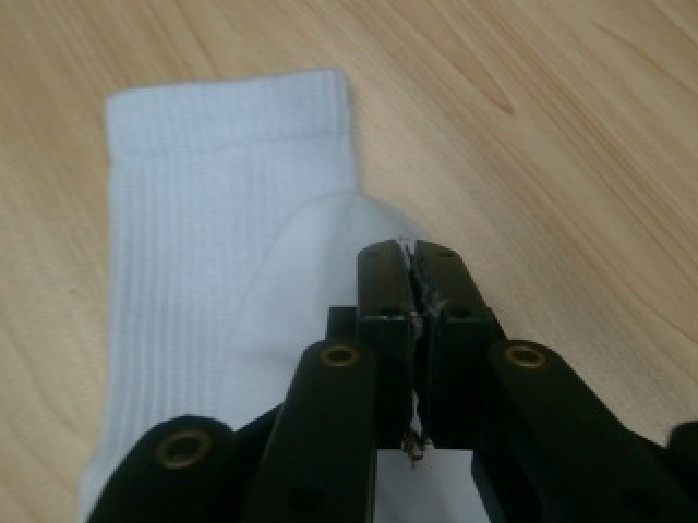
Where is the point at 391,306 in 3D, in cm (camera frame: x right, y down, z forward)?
(0.7, 0.7, 7.9)

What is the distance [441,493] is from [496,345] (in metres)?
0.043

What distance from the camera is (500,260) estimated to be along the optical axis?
136mm

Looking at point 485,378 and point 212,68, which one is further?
point 212,68

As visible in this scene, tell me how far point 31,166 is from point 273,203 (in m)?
0.073

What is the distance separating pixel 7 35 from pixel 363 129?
0.118 m

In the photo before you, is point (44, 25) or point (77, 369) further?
point (44, 25)

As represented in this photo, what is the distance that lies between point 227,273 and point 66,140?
6.6cm

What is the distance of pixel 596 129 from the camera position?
148mm

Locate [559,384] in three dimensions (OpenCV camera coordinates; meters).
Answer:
(0.029, 0.017, 0.064)

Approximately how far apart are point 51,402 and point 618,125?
18.3 centimetres

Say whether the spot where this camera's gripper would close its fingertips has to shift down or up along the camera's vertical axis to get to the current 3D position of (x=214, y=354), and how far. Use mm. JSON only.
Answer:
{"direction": "down", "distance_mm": 18}

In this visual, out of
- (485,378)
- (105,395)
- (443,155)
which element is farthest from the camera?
(443,155)

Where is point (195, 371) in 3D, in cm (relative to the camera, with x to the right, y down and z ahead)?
(-4.1, 2.9, 12.6)

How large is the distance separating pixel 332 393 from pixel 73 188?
0.378 feet

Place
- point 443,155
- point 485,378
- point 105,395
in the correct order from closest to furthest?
point 485,378
point 105,395
point 443,155

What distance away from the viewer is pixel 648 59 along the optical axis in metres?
0.155

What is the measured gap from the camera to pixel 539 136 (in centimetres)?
14.6

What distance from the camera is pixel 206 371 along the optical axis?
0.126m

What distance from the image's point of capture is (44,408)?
0.403ft

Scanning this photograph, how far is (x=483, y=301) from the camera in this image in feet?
0.264

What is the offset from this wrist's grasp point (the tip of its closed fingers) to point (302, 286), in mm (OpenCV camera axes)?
(-22, 0, 6)

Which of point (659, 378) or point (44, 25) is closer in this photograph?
point (659, 378)

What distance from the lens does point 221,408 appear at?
0.406ft

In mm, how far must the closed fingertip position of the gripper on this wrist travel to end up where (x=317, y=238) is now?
26

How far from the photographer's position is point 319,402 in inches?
2.44

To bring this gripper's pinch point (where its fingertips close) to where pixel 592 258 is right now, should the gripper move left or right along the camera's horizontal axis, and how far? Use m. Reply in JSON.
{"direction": "right", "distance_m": 0.060}
